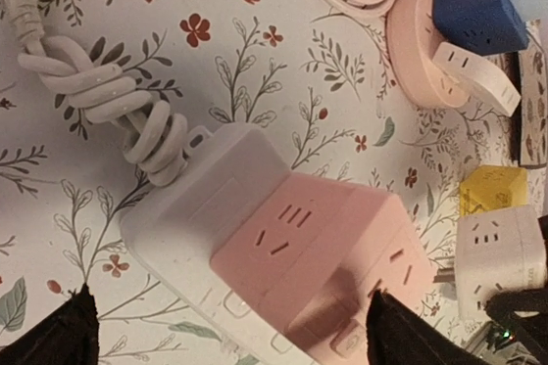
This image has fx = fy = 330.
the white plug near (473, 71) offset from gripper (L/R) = right 0.147 metres
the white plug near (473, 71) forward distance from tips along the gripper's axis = 0.107 metres
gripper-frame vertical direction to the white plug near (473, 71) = up
